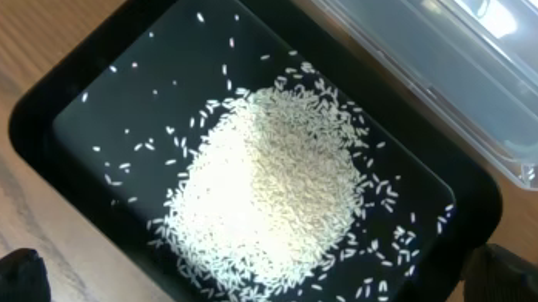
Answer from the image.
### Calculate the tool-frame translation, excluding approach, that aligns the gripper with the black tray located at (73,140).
Left by 120 mm; down by 100 mm

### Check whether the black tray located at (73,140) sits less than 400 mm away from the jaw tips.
Yes

